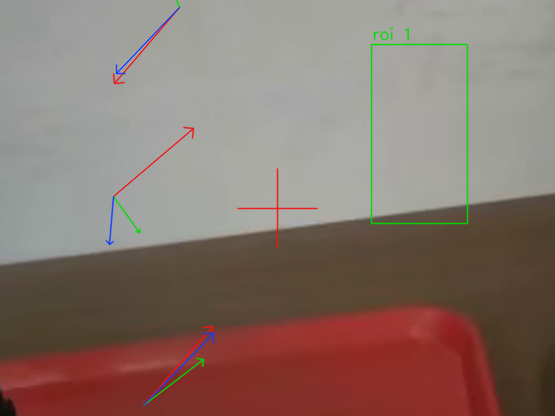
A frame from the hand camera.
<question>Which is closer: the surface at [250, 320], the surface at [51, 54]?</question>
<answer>the surface at [250, 320]</answer>
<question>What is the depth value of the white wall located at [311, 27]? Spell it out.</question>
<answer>fifty-eight centimetres</answer>
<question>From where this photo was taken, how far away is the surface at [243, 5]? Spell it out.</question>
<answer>fifty-nine centimetres</answer>
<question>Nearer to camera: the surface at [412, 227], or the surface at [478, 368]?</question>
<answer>the surface at [478, 368]</answer>
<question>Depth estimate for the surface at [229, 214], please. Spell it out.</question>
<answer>sixty-seven centimetres</answer>
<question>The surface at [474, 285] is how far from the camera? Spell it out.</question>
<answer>fifty-one centimetres</answer>
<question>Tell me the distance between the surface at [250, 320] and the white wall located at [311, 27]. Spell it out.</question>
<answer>twenty-four centimetres</answer>
